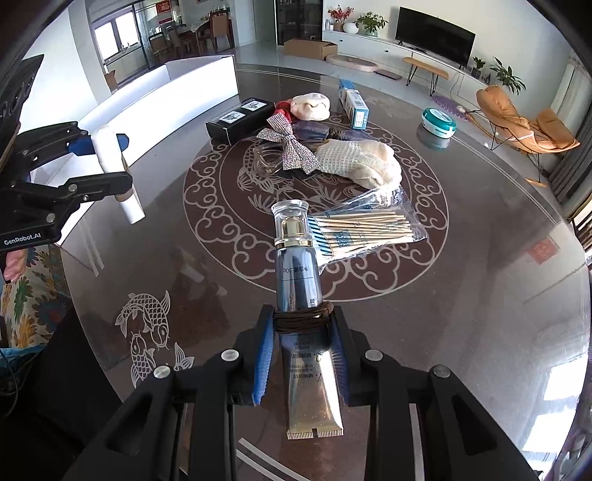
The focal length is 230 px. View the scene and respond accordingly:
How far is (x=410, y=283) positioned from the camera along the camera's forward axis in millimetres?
195

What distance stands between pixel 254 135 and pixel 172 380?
32.8 centimetres

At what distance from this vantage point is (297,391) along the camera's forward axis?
0.322 feet

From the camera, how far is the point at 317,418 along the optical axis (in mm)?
90

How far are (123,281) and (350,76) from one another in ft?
8.096

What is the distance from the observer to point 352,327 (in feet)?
0.581

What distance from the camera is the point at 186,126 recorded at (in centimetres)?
33.6

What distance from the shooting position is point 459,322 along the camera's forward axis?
0.173 meters

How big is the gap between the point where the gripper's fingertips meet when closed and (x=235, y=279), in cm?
9.1

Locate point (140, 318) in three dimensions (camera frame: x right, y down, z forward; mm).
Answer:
(-153, 64, 172)

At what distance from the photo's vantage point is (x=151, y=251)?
0.210 meters

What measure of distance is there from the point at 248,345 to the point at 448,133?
18.17 inches

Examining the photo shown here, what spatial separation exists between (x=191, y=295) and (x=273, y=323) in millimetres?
116

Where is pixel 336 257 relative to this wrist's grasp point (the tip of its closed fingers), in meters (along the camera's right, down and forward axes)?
(0.032, -0.032, 0.070)

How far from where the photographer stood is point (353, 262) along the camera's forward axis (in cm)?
20.6

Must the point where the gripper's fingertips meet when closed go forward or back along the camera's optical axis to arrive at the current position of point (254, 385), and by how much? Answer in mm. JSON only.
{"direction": "back", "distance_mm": 61}

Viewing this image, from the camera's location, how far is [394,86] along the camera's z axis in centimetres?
165.5

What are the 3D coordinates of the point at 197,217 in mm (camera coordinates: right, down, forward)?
(-113, -39, 232)

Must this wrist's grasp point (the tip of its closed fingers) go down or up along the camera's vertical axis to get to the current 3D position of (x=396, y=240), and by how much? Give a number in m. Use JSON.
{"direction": "up", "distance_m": 0.048}

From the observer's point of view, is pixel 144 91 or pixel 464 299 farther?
pixel 144 91

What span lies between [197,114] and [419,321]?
1.576ft

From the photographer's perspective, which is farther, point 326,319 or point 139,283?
point 139,283

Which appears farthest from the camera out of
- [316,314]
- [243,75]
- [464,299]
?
[243,75]

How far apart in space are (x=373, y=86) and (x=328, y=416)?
2.327 meters

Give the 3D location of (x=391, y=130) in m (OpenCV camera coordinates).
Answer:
(0.158, -0.208, 0.323)

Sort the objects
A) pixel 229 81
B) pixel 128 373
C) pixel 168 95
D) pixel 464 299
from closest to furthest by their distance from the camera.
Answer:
pixel 128 373 → pixel 464 299 → pixel 168 95 → pixel 229 81

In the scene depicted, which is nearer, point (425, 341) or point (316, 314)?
point (316, 314)
